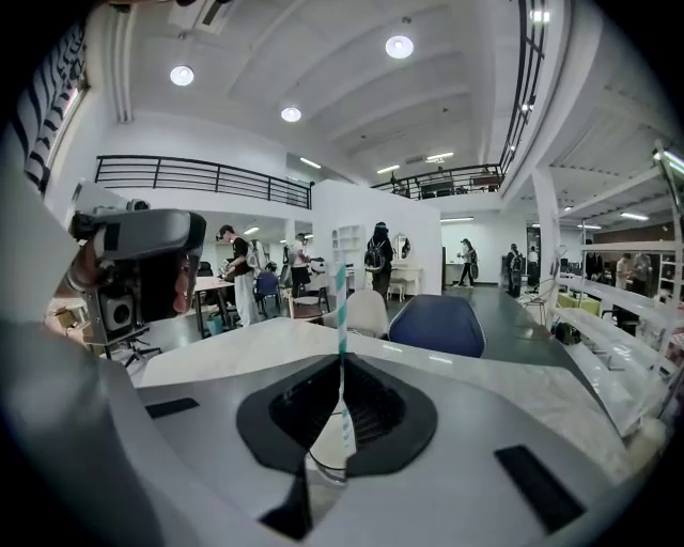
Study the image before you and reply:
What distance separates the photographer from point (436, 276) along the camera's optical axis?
10.260 feet

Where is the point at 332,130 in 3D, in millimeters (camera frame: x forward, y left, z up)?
(4716, 364, 5225)

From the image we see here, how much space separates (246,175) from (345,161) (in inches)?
175.56

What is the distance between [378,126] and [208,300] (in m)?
7.015

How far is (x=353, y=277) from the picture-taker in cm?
435.3

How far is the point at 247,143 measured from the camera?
337.5 centimetres

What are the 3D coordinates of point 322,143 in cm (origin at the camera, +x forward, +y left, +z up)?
(517.3, 79.4, 502.4)

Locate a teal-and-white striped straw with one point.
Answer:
(342, 311)

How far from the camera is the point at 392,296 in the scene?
3702 mm

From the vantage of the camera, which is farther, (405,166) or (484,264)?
(405,166)

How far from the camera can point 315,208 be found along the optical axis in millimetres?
4829

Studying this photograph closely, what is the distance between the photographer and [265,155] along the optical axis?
3.840 m

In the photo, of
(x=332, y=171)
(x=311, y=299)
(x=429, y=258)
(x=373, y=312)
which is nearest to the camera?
(x=373, y=312)

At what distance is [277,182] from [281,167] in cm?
55.8

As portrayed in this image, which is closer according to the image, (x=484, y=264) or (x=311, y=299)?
(x=311, y=299)

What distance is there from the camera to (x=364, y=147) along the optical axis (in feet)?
18.602

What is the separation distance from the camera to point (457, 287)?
169.10 inches

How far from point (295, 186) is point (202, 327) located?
183.42 inches
